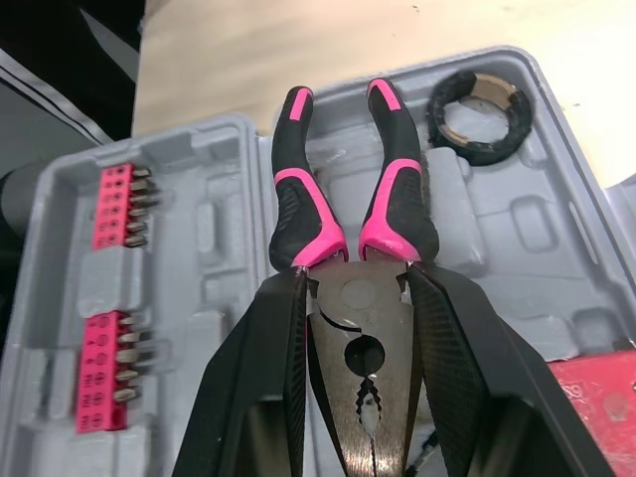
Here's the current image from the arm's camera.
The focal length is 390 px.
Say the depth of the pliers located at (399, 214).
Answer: 11.3 cm
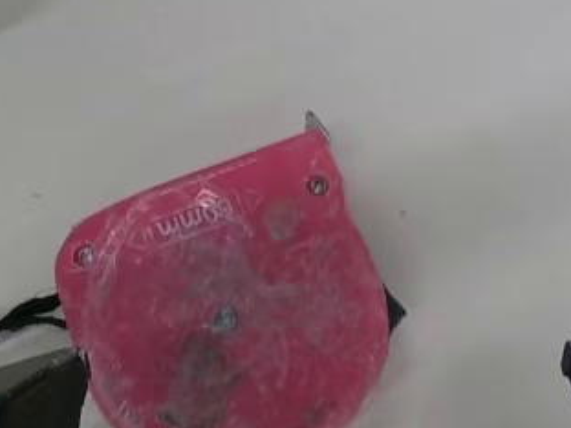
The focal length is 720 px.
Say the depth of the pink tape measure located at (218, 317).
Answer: 13.3 cm
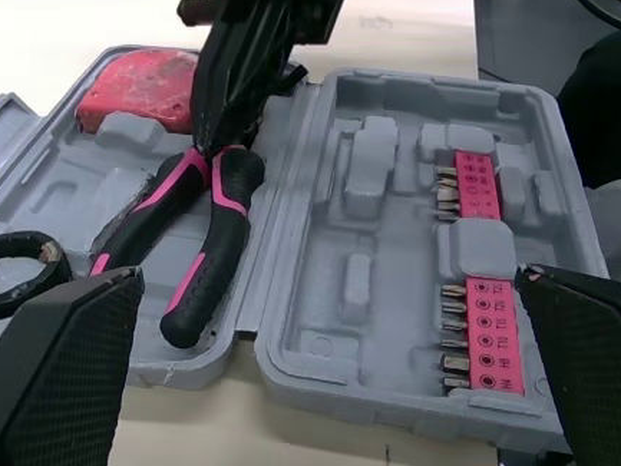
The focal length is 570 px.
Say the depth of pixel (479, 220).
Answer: 22.6 cm
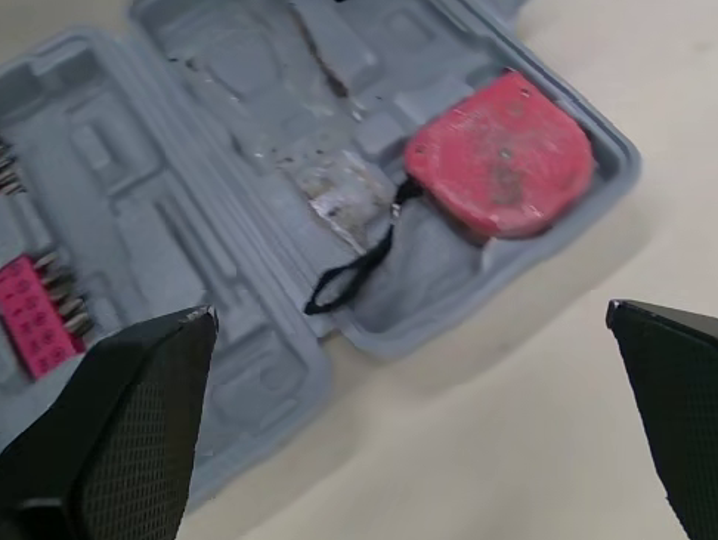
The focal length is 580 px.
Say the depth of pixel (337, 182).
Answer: 22.3 cm
